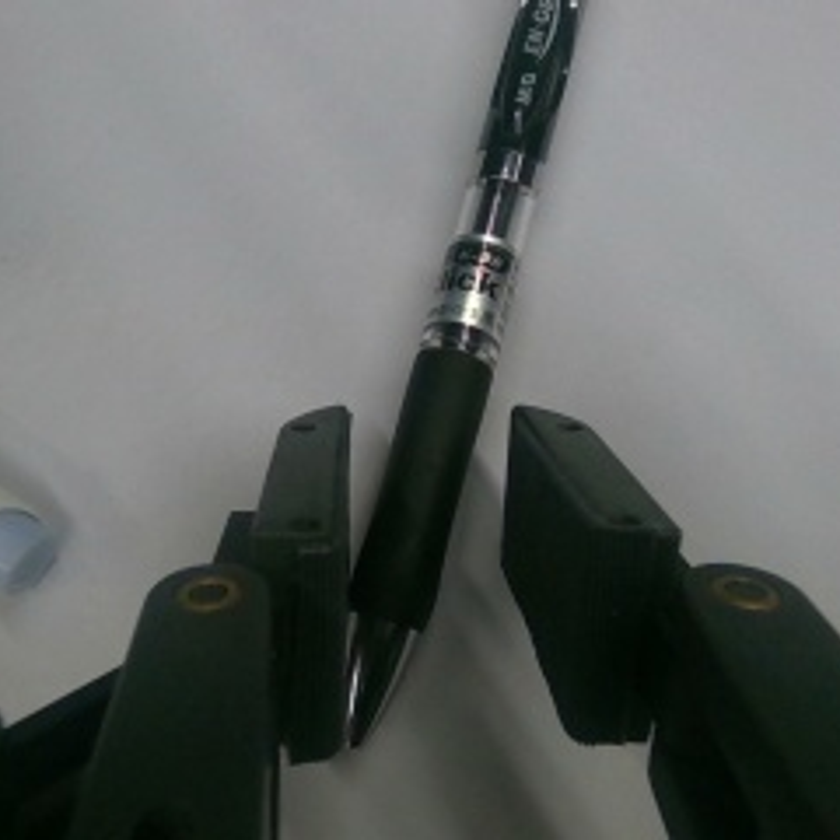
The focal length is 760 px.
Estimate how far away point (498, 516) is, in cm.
11.2
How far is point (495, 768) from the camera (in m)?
0.101
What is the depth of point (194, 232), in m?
0.128
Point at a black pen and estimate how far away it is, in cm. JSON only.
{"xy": [400, 565], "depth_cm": 9.8}
